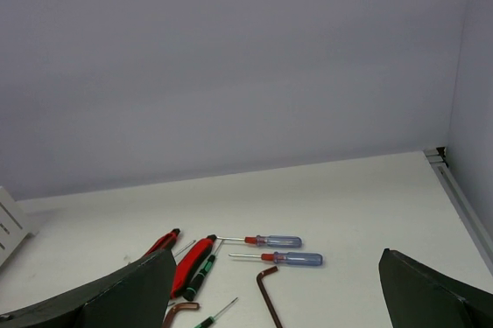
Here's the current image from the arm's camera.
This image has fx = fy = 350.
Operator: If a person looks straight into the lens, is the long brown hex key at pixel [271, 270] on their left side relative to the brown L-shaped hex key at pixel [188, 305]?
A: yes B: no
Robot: A: yes
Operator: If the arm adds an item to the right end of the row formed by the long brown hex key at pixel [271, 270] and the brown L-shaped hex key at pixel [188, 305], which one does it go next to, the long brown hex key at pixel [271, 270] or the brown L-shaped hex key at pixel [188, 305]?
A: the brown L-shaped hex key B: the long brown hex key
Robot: B: the long brown hex key
